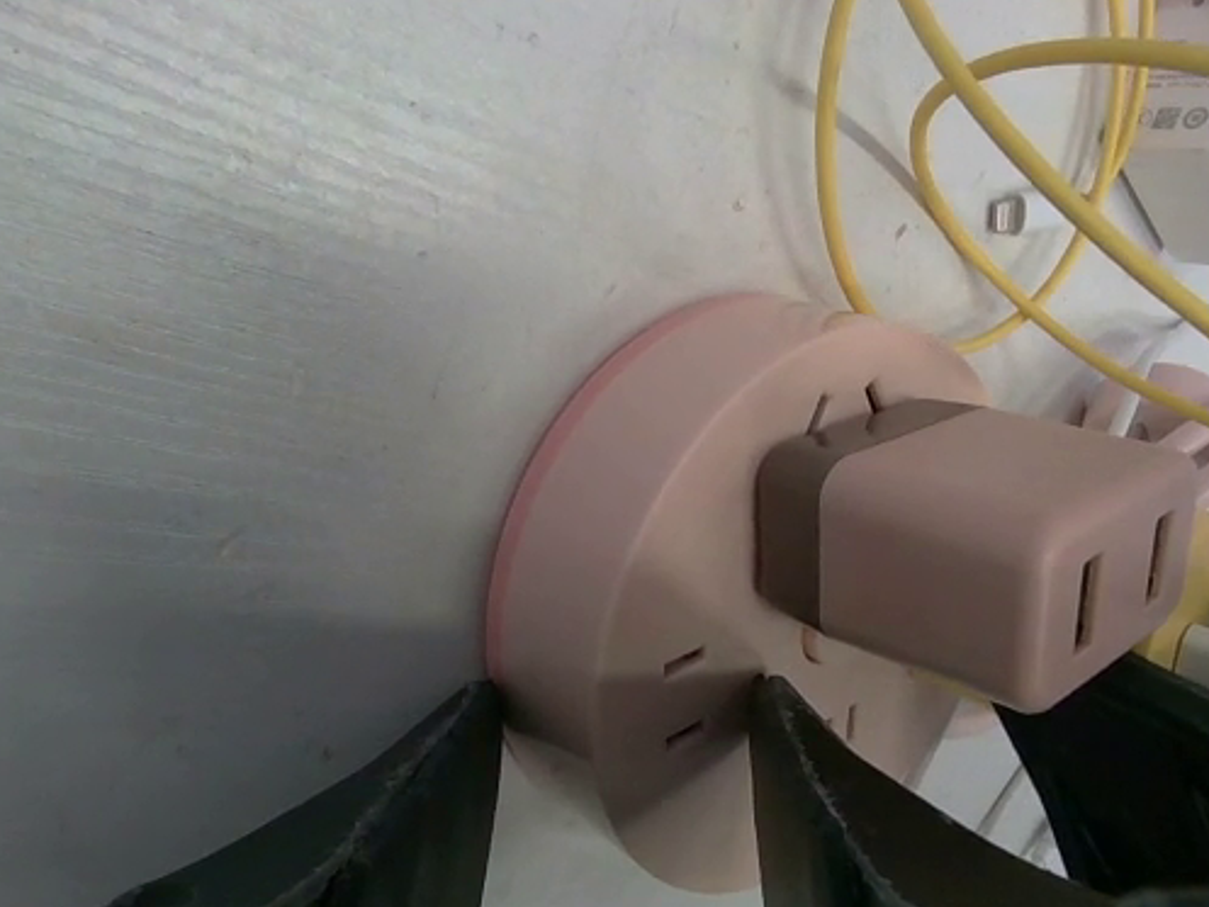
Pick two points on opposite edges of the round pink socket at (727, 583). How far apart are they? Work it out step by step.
True size ≈ 9.7 cm
Edge pixels: (696, 887), (757, 295)
Size in pixels = √((757 - 696)² + (887 - 295)²) = 595 px
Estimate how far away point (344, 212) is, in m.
0.11
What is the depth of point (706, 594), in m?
0.14
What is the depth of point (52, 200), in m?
0.09
